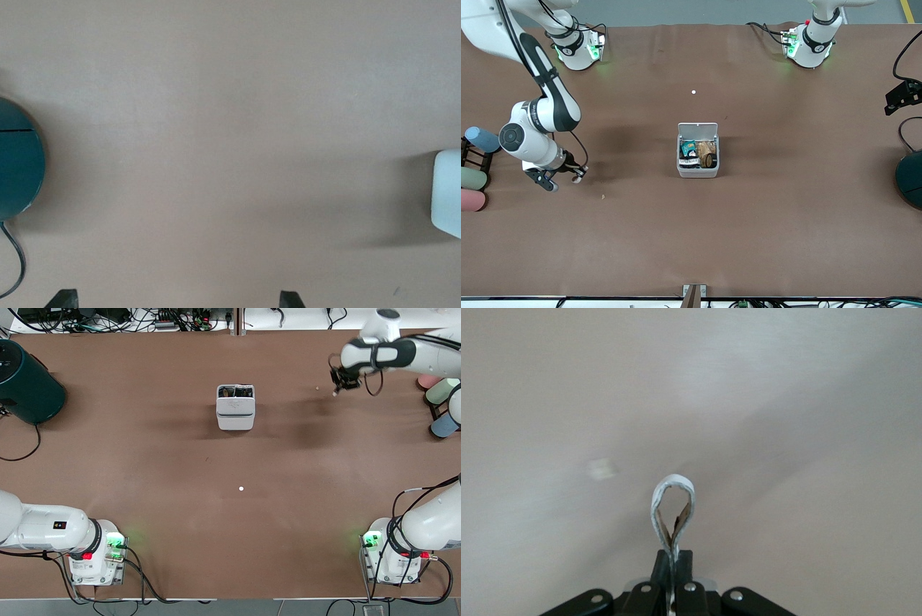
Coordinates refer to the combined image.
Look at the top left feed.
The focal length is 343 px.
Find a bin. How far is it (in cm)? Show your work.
Location: (458, 197)
Edge pixels: (455, 149), (455, 236)
Size in the image = 236 - 149 = 87 px
Physical size: about 14.2 cm
Depth = focal length * physical size / size in the image = 343 * 14.2 / 87 = 56.0 cm
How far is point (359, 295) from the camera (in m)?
0.650
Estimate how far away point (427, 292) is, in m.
0.645
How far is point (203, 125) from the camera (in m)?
0.606
